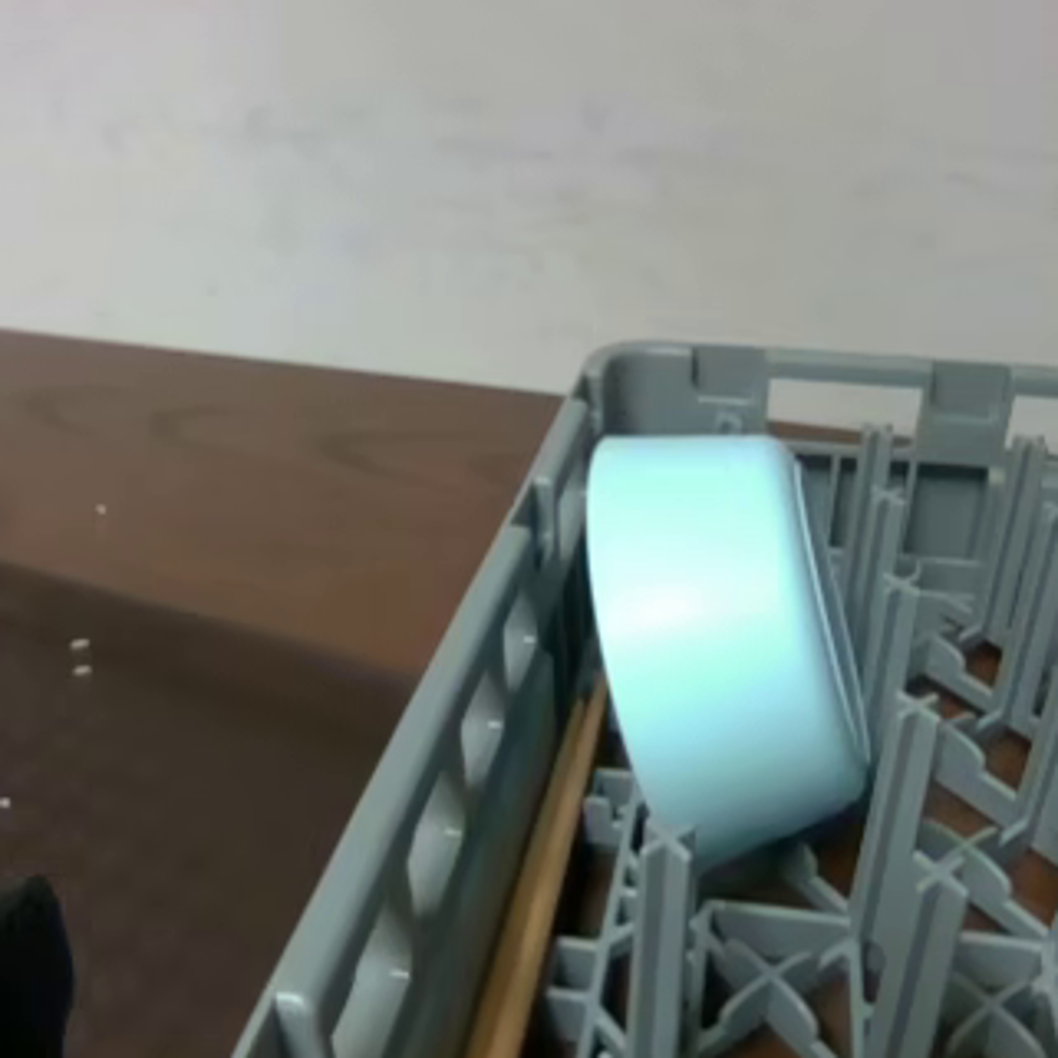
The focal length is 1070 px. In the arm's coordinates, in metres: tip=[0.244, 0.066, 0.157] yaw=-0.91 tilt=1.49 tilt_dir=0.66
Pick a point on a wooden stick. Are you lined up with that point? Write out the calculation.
Wooden stick: at (529, 921)
Spot straight below the gripper: below the image
Error right in the image ≈ -0.022 m
Error up in the image ≈ 0.130 m
Image right, in the arm's axes = (cos(yaw), sin(yaw)) = (cos(-0.91), sin(-0.91)) = (0.614, -0.790)
Image up, in the arm's axes = (-sin(yaw), cos(yaw)) = (0.790, 0.614)
Move = error right × image right + error up × image up = -0.022 × (0.614, -0.790) + 0.130 × (0.790, 0.614) = (0.089, 0.097) m
New position = tip + move = (0.244, 0.066) + (0.089, 0.097) = (0.333, 0.163) m
Distance to move = √(0.089² + 0.097²) = 0.132 m
Lined up (within 0.02 m)? 0.132 ≥ 0.02, so no
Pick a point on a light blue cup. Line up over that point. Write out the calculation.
Light blue cup: at (726, 644)
Spot straight below the gripper: below the image
Error right in the image ≈ 0.025 m
Error up in the image ≈ 0.139 m
Image right, in the arm's axes = (cos(yaw), sin(yaw)) = (cos(-0.91), sin(-0.91)) = (0.614, -0.790)
Image up, in the arm's axes = (-sin(yaw), cos(yaw)) = (0.790, 0.614)
Move = error right × image right + error up × image up = 0.025 × (0.614, -0.790) + 0.139 × (0.790, 0.614) = (0.125, 0.066) m
New position = tip + move = (0.244, 0.066) + (0.125, 0.066) = (0.369, 0.132) m
Distance to move = √(0.125² + 0.066²) = 0.141 m
Lined up before moving (within 0.02 m)? 0.141 ≥ 0.02, so no
